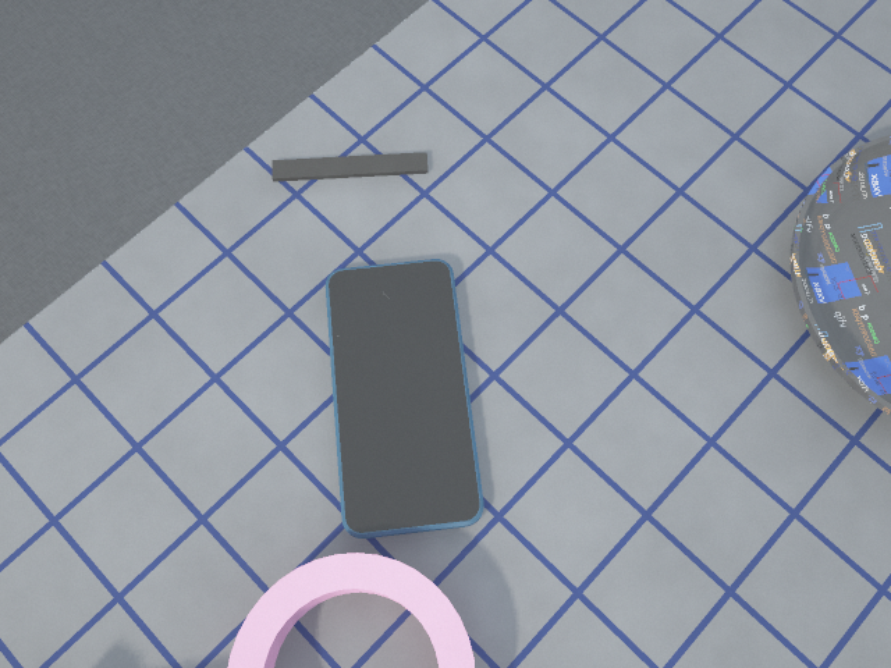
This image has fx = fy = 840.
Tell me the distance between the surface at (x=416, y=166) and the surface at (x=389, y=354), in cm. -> 11.5
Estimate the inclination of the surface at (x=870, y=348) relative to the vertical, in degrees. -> 90
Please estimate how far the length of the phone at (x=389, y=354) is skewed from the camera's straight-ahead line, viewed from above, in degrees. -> 7
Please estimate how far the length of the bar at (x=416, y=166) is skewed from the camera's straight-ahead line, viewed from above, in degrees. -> 86
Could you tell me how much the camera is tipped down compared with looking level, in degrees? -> 69
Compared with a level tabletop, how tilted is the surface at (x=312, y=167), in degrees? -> 0
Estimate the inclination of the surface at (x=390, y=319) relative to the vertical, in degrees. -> 90
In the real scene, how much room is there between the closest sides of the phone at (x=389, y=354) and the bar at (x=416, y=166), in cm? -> 5.7
